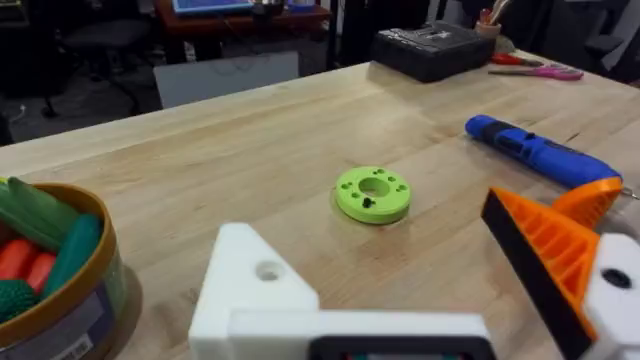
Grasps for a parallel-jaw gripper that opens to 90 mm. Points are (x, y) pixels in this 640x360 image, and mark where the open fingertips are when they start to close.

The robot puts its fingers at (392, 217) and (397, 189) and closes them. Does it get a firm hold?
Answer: No

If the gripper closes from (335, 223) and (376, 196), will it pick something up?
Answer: Yes

